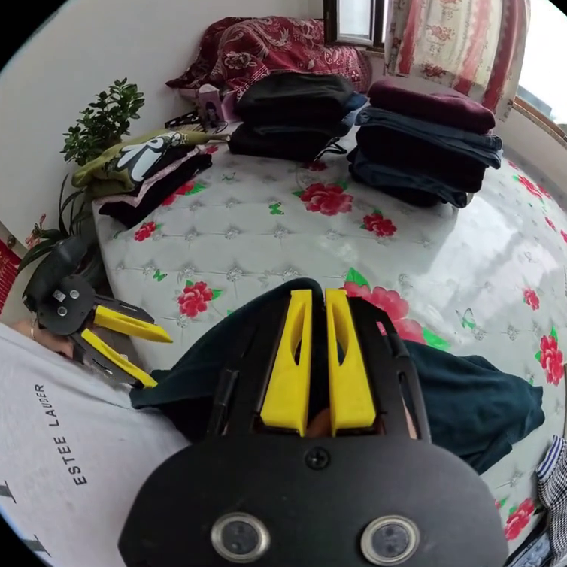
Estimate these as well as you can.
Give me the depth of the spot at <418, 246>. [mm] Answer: About 439 mm.
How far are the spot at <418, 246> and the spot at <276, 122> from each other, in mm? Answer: About 595 mm.
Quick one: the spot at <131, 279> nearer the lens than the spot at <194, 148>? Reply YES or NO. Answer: YES.
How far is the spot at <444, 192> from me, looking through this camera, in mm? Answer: About 426 mm.
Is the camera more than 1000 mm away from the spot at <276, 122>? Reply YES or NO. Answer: NO.
